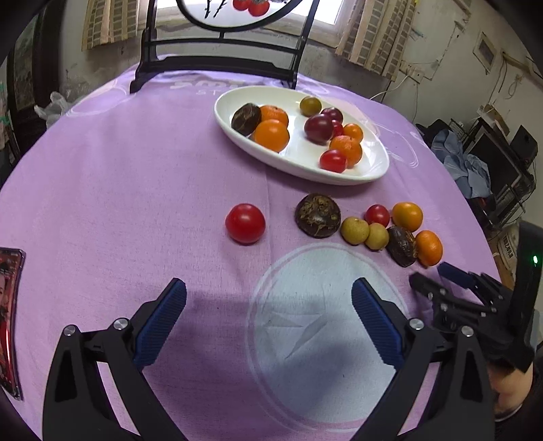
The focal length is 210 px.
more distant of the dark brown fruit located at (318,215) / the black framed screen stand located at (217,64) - The black framed screen stand
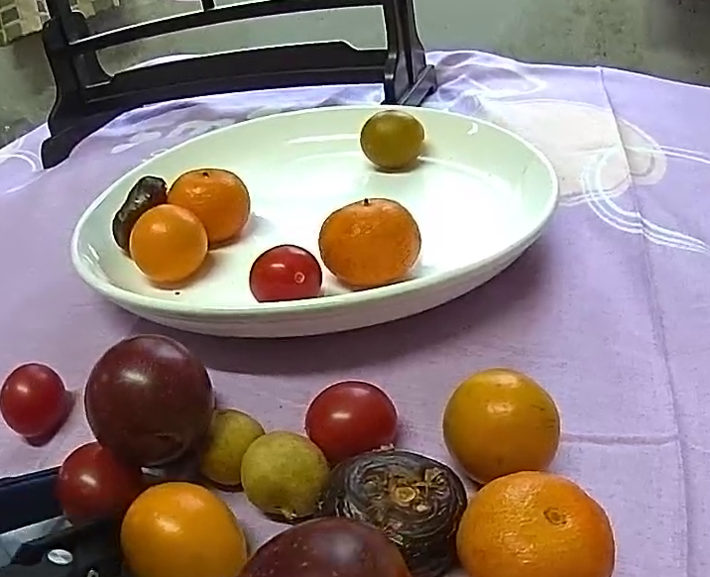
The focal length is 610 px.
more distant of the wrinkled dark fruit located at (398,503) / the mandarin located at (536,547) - The wrinkled dark fruit
